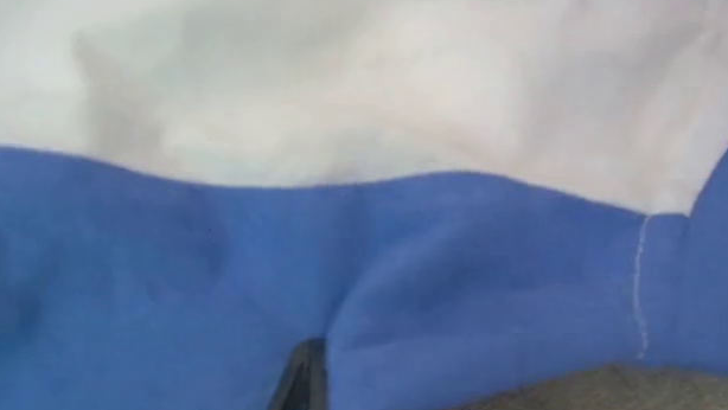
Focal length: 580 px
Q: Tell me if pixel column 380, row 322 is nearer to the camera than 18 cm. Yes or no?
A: Yes.
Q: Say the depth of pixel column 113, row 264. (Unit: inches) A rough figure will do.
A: 4
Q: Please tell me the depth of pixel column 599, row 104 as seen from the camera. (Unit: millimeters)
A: 138
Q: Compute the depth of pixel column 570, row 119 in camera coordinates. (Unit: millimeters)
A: 135
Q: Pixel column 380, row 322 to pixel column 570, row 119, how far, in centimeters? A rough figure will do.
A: 7
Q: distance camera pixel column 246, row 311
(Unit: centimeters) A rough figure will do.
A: 11
